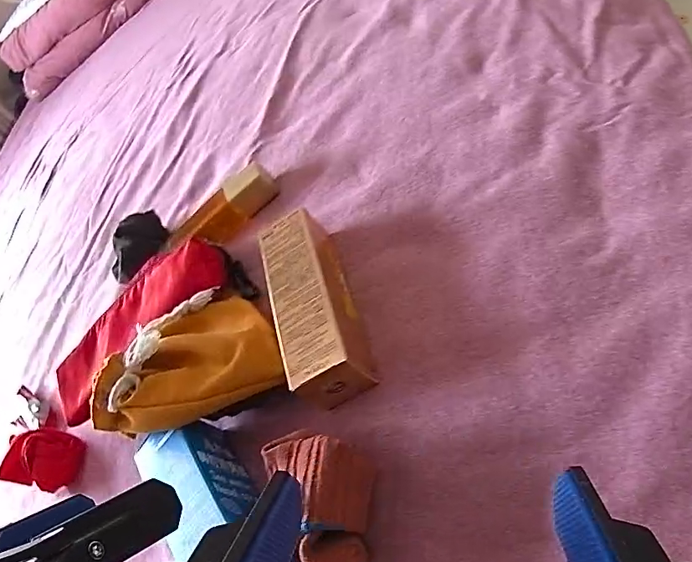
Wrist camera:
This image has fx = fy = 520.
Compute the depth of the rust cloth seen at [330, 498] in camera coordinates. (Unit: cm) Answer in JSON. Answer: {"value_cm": 22.0}
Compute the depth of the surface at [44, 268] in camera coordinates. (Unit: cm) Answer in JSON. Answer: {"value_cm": 67.2}
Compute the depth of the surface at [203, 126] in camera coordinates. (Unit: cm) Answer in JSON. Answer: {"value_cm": 56.9}
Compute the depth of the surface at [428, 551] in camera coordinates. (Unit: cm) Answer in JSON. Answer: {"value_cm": 21.7}
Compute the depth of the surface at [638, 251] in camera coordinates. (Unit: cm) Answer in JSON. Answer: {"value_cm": 24.2}
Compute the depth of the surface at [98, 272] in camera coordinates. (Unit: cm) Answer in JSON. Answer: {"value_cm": 55.2}
